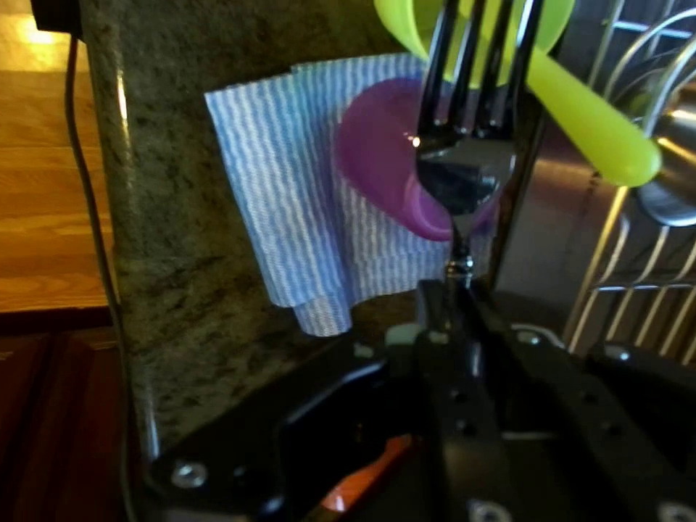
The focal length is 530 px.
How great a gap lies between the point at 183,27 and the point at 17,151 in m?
1.086

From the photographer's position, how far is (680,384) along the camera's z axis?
108 mm

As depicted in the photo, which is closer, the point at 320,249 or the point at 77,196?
the point at 320,249

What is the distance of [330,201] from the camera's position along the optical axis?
1.051 feet

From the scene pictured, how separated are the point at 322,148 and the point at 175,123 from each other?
0.269ft

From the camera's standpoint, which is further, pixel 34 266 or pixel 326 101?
pixel 34 266

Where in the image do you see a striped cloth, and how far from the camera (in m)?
(278,196), 0.300 m

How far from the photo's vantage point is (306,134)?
0.968ft

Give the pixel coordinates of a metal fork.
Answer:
(465,174)

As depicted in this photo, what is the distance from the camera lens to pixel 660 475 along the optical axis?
75 mm

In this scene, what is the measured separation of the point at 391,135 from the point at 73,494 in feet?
2.892

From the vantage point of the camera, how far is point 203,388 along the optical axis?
0.386 m

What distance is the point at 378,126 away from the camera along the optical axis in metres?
0.270

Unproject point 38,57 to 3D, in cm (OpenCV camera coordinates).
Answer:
(-62.0, -40.7, 107.4)

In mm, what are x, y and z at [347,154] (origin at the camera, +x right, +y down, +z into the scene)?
(0, -60, 298)

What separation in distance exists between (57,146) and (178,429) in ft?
3.253

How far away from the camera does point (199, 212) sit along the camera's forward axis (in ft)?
1.048

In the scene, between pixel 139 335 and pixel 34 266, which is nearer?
pixel 139 335

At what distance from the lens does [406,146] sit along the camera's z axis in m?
0.246
